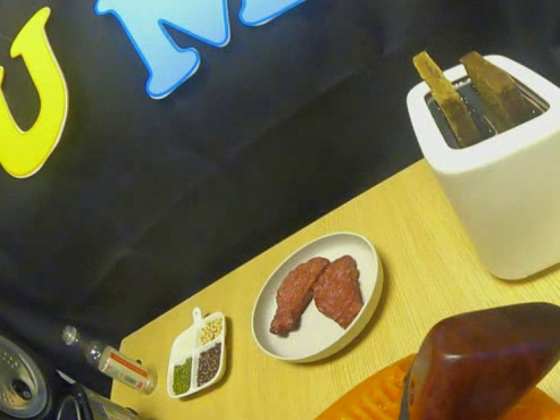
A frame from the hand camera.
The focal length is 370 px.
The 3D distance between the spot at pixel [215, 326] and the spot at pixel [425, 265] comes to 36.1 cm.
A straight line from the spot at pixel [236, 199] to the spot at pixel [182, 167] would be 12.3 cm long.
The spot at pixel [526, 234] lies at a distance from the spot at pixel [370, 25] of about 48.0 cm.
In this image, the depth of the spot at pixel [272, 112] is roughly 60.3 cm.
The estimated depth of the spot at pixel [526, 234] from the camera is 22.6 cm.
